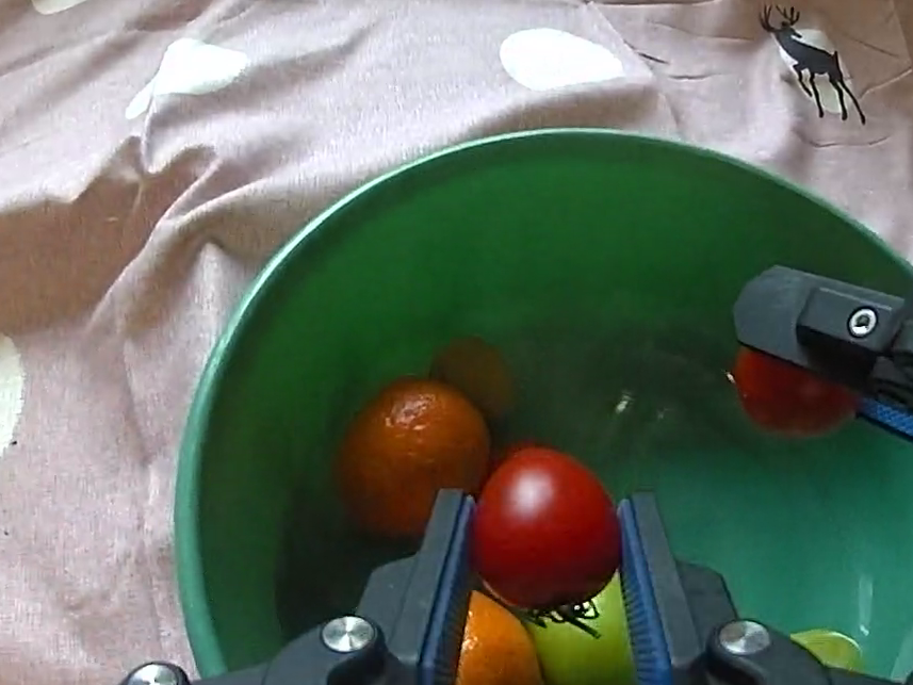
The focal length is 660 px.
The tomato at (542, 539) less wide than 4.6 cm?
yes

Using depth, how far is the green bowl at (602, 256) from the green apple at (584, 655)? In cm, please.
about 11.8 cm

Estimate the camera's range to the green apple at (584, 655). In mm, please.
about 143 mm

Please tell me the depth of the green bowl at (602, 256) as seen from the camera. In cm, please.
about 20.3 cm

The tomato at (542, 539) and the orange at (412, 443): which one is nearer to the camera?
the tomato

